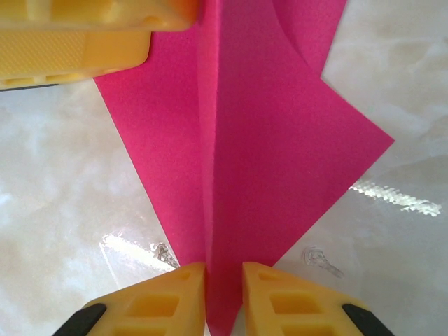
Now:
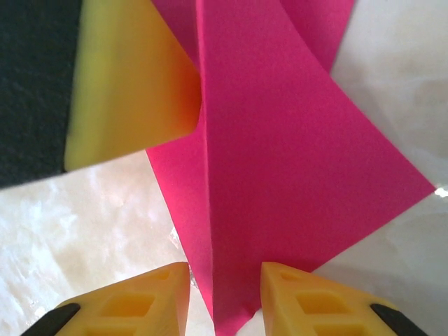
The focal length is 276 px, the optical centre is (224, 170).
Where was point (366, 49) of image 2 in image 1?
[348, 10]
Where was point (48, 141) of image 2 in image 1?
moved
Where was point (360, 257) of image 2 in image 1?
[339, 211]
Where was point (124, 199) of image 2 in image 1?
[77, 168]
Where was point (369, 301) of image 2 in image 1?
on the gripper
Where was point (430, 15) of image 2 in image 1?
out of view
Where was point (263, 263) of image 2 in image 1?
on the gripper
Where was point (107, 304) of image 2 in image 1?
on the gripper
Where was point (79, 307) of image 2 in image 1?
on the gripper
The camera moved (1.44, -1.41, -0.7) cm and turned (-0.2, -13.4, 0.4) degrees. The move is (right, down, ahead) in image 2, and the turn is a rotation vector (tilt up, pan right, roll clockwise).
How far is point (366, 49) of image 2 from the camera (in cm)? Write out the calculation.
In image 1: (348, 10)
Lens distortion: small
With the camera's turn undone = (348, 10) rotated by (0.2, 13.4, -0.4) degrees = (436, -17)
Parallax in x = 436 - 366 = 70 px
Pixels from centre = 436 - 224 = 212 px
Depth = (focal length × move right - pixels from centre × move ahead) / parallax = (276 × 1.44 - 212 × (-0.7)) / 70 = (397.44 - (-148.4)) / 70 = 545.84 / 70 = 7.8 cm
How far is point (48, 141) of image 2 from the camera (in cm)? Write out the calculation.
In image 1: it moved, so can't triangulate
Depth by eye ≈ 3.2 cm
